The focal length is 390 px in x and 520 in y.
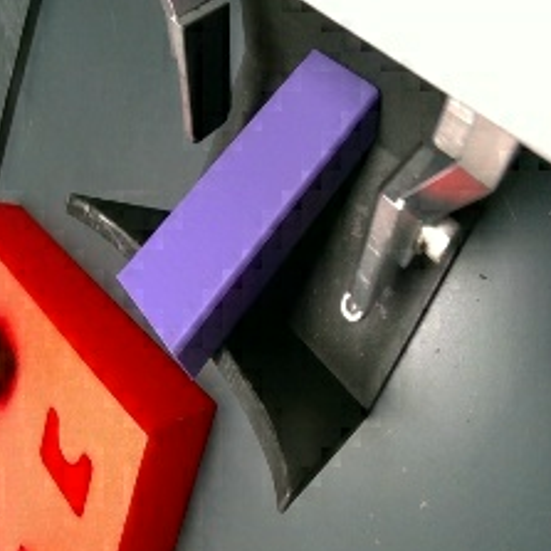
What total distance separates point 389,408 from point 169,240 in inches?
4.06

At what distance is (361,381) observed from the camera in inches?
6.38

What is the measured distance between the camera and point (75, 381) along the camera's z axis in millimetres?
189

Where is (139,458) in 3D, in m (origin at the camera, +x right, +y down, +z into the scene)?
(-0.060, 0.060, 0.167)

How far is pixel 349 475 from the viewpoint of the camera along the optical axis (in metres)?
0.172

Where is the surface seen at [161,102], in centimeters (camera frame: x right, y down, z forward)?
(-6.8, -7.8, 22.7)

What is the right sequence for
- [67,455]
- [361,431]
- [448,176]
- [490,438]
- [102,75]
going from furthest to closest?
[102,75] → [67,455] → [361,431] → [490,438] → [448,176]

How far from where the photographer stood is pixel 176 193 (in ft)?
0.725

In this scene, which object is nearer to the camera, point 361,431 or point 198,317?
point 198,317

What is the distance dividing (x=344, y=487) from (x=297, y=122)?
0.391 feet

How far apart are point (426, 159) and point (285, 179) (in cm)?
4.4

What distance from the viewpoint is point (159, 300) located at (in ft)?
0.393

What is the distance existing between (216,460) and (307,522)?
55 millimetres

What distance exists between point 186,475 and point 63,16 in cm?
26.1

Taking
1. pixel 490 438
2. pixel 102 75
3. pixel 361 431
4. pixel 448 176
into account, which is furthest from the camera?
pixel 102 75

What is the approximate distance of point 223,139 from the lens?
0.196 m

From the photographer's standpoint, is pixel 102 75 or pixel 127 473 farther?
pixel 102 75

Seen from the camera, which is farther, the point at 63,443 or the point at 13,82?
the point at 13,82

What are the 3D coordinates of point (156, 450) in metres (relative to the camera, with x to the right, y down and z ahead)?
(-0.054, 0.060, 0.173)

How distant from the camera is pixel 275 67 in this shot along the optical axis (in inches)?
7.08

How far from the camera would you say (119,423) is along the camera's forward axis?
6.80 inches

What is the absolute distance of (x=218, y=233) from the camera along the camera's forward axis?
12.7 centimetres

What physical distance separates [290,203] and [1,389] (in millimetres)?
209
